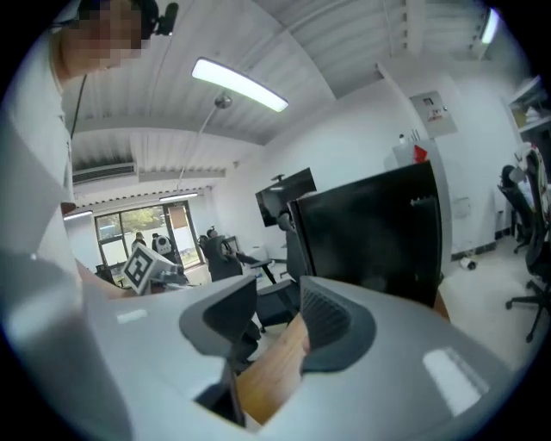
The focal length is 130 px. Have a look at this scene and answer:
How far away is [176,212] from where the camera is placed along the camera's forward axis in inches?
171.30

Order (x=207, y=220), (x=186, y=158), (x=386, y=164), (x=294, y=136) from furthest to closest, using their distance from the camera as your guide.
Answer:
(x=207, y=220), (x=186, y=158), (x=294, y=136), (x=386, y=164)

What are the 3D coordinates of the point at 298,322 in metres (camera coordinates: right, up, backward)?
(0.087, -0.440, -0.449)

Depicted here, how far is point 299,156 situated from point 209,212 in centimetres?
417.6

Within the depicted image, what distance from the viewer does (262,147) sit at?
8.972ft

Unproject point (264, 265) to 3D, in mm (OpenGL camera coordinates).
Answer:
(-136, -519, -1330)

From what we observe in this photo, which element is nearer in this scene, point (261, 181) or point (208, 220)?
point (261, 181)

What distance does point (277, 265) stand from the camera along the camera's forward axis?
3.02 meters

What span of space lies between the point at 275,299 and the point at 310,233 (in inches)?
39.01

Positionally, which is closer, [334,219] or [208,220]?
[334,219]

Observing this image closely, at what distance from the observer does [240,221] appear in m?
3.77

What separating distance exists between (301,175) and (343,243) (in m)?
1.66

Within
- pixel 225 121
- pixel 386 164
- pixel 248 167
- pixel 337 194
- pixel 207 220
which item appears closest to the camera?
pixel 337 194

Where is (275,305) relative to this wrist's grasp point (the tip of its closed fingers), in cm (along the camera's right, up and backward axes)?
(-1.3, -68.8, -85.9)

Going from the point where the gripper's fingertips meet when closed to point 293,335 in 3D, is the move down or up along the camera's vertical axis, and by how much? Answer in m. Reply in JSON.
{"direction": "down", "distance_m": 0.398}

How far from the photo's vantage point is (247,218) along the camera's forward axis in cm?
351.6

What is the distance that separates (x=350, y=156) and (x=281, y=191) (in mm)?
1199

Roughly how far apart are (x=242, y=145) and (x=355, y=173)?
236.8 centimetres

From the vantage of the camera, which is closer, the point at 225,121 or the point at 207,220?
the point at 225,121

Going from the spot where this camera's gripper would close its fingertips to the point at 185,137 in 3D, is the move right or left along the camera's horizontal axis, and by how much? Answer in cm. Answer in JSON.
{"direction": "left", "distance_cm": 160.8}

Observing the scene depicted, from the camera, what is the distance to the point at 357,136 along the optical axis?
1504mm

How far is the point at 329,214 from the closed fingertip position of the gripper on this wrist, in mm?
255

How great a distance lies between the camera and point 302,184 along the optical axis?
1.83 meters

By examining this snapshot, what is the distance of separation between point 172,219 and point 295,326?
221.12 inches

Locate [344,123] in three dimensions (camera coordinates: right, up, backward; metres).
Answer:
(1.014, 1.410, -1.574)

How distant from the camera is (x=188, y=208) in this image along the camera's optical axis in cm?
468.4

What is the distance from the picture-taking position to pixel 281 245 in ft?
9.37
